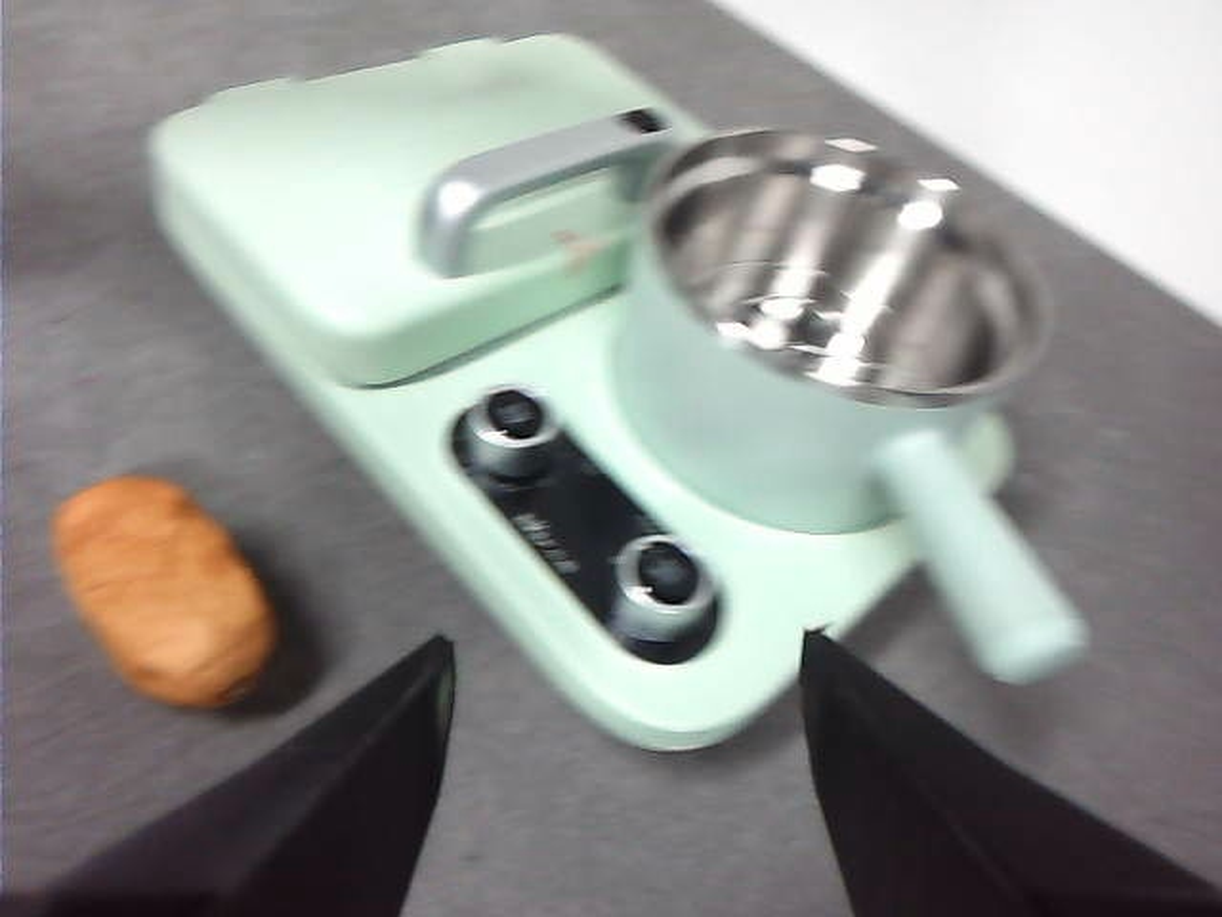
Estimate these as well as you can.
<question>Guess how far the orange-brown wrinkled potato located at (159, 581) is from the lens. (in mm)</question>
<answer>approx. 290 millimetres</answer>
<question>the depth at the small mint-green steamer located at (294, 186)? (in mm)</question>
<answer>approx. 364 millimetres</answer>
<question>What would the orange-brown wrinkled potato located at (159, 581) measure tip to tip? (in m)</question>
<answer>approx. 0.092 metres</answer>
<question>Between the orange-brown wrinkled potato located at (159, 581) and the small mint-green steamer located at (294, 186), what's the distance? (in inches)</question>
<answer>approx. 6.8 inches</answer>
